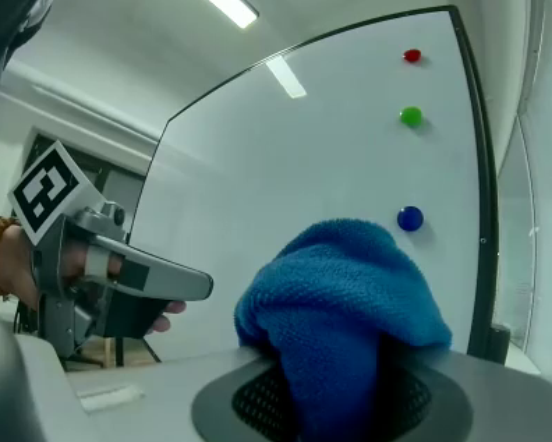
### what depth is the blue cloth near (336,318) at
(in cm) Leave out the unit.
6.9

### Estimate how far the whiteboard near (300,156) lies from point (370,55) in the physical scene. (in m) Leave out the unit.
0.253

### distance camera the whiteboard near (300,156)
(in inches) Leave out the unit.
14.5

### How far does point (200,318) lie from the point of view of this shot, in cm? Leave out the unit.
46.5

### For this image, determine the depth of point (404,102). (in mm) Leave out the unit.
255

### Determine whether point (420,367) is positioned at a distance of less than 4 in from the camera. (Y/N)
Y

